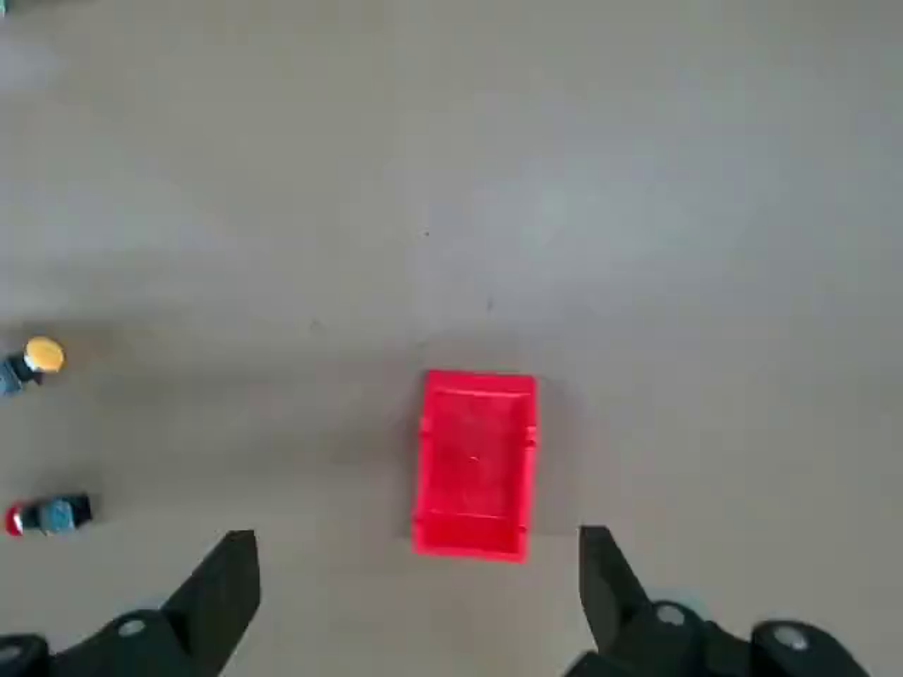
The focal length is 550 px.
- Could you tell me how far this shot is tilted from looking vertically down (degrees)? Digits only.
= 8
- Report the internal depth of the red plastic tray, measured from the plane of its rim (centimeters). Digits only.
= 7.4
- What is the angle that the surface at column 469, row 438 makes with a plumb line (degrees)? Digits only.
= 88
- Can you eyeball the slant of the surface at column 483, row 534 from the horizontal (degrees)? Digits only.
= 87
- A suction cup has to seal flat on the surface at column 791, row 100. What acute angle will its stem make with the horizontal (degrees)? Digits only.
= 90
